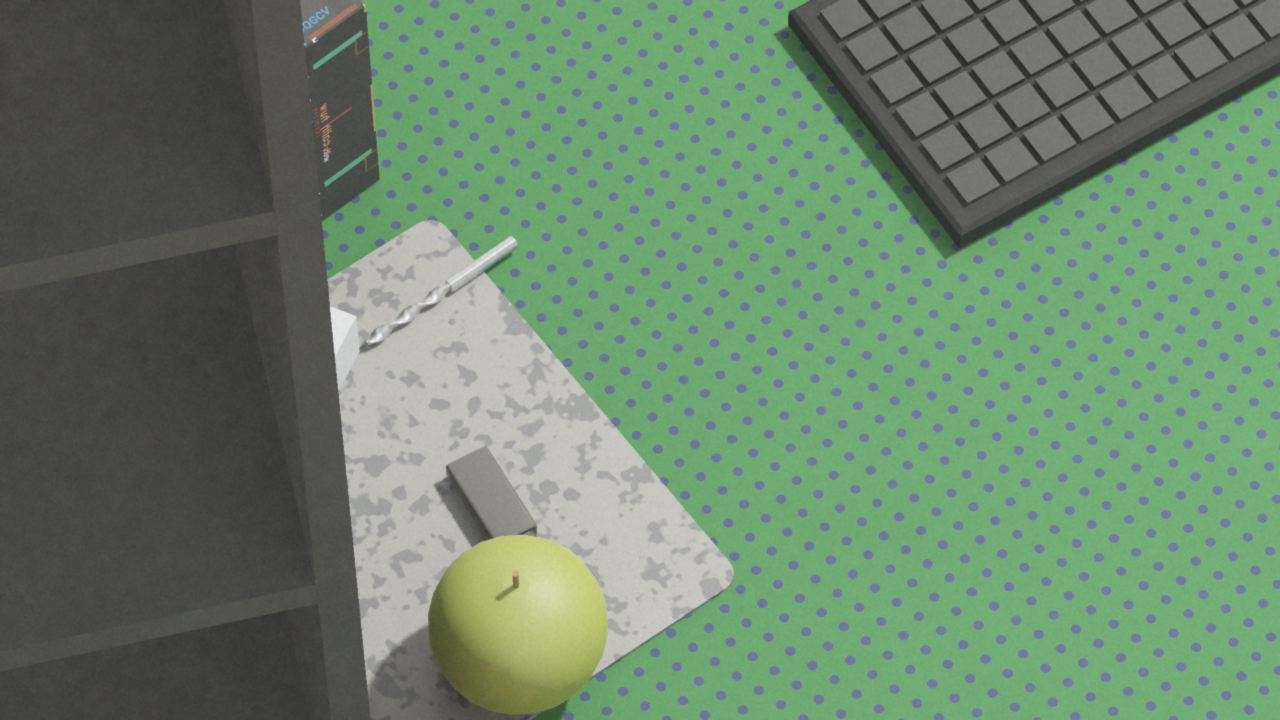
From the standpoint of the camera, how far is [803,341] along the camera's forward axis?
2309 millimetres

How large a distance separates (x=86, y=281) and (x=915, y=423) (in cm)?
41.5

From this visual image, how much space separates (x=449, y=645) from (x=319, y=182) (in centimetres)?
23.0

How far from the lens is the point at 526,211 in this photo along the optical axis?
234.0cm

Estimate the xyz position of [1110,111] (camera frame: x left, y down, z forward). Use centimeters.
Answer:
(-19.5, -10.3, 234.8)

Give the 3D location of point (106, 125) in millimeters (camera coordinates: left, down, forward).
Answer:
(166, -73, 1759)

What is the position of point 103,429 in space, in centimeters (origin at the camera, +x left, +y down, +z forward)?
(18.8, 2.4, 198.7)

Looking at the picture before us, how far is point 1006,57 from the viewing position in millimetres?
2357

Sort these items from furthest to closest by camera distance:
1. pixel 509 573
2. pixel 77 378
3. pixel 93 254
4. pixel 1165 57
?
pixel 1165 57 → pixel 509 573 → pixel 77 378 → pixel 93 254

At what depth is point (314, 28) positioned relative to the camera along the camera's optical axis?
87.72 inches

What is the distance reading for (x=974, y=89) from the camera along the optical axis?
235.0 cm

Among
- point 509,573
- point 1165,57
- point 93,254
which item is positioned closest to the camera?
point 93,254

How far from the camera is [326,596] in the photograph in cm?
196.5

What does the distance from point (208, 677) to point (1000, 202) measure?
1.262 feet

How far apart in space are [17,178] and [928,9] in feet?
2.298

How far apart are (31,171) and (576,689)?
0.509 metres

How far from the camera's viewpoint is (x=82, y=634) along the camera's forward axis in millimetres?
1947

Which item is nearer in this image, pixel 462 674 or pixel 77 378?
pixel 77 378

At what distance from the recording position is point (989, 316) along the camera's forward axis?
231.5cm

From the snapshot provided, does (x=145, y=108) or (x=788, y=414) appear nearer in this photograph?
(x=145, y=108)

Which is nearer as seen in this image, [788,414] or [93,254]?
[93,254]

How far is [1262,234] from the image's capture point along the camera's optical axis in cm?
233.4

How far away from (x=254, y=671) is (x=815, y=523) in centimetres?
23.4
